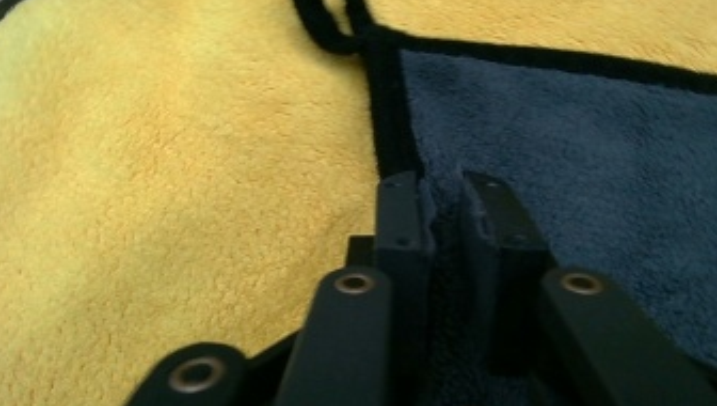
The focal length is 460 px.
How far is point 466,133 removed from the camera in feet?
0.391

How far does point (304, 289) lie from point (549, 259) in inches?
1.99

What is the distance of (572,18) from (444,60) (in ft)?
0.159

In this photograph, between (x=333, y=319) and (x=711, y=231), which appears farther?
(x=711, y=231)

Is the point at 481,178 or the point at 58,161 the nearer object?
the point at 481,178

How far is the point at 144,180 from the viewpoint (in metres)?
0.136

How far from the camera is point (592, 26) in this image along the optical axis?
14.2cm

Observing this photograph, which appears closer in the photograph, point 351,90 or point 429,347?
point 429,347

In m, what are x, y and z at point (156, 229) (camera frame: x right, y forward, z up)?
(-0.054, 0.129, -0.007)

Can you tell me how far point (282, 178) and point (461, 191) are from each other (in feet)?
0.171

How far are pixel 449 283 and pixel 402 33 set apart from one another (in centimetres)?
8.6

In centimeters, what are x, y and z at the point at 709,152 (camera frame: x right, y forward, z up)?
(8.1, 10.1, 1.2)

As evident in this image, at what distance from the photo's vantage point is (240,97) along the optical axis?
147mm

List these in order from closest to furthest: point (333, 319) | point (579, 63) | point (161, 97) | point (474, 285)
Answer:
point (333, 319) < point (474, 285) < point (579, 63) < point (161, 97)

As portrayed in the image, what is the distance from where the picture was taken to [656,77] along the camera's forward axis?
4.65 inches

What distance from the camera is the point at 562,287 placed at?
0.068 m

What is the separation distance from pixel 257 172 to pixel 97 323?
0.179 ft

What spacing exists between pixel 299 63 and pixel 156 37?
53 mm

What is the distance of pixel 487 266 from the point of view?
0.263 ft

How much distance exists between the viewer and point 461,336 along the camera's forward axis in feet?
0.292

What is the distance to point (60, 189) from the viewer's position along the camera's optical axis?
13.8 centimetres

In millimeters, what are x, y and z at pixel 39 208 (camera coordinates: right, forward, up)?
(-89, 136, -2)

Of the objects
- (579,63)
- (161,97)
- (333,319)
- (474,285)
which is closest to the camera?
(333,319)
